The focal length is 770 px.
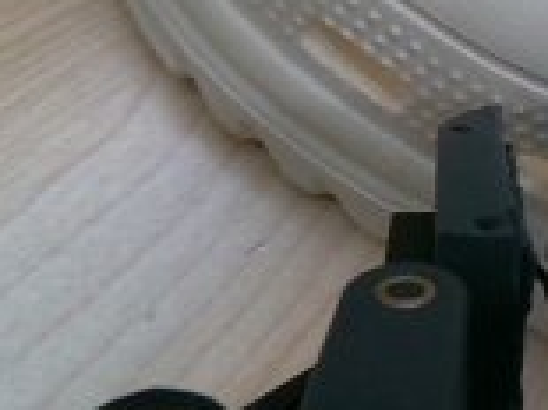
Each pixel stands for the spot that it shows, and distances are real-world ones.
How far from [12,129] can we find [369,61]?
0.062 meters

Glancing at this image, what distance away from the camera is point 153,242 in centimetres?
13.7

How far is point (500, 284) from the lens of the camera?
74mm

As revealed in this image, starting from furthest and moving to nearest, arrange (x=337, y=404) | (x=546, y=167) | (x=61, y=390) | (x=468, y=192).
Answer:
(x=61, y=390) → (x=546, y=167) → (x=468, y=192) → (x=337, y=404)

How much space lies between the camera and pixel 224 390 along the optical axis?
0.428 feet

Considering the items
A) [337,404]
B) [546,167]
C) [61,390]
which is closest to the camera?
[337,404]

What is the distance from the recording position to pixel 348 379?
61 millimetres

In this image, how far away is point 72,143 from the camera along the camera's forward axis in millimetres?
140

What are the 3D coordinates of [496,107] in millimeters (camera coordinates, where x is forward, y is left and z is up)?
(95, -28, 12)

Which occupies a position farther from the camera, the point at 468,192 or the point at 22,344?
the point at 22,344

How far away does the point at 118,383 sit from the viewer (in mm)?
130

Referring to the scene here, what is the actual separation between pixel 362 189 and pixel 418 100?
2.4 centimetres

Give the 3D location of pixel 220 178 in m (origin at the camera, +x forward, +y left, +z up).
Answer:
(0.141, 0.009, 0.005)

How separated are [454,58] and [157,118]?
60mm

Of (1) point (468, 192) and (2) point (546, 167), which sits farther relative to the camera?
(2) point (546, 167)

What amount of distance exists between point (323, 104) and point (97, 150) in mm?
41

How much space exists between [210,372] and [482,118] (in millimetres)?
64

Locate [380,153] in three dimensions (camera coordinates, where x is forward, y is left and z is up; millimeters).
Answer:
(116, -16, 8)

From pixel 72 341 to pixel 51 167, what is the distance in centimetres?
2.9

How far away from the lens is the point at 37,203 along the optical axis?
0.448 ft

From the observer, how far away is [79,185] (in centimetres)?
13.8

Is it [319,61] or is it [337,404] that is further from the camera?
[319,61]

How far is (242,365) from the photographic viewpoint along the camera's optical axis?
0.132 metres
